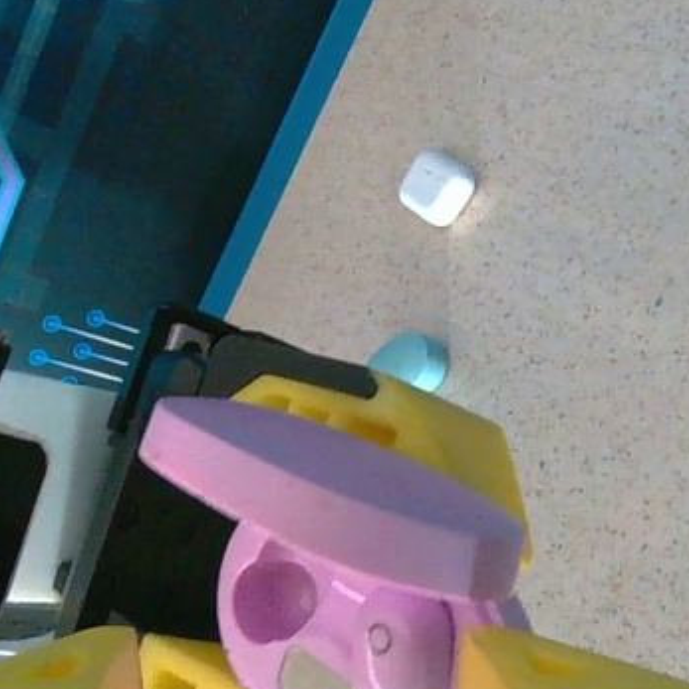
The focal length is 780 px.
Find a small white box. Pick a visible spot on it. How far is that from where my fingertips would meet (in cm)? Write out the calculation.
Where the fingertips would meet: at (298, 666), depth ~ 9.3 cm
Small white box: at (435, 189), depth ~ 52.2 cm
Ahead = object depth - fingertip depth = 52.2 - 9.3 = 42.9 cm
Right of the fingertips ~ 9.9 cm
Down from the fingertips ~ -16.1 cm
Straight-line distance = sqrt(ahead**2 + right**2 + down**2) = sqrt(42.9**2 + 9.9**2 + (-16.1)**2) = 46.9 cm
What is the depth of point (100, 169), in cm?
71.0
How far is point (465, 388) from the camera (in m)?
0.49
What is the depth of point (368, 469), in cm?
11.2
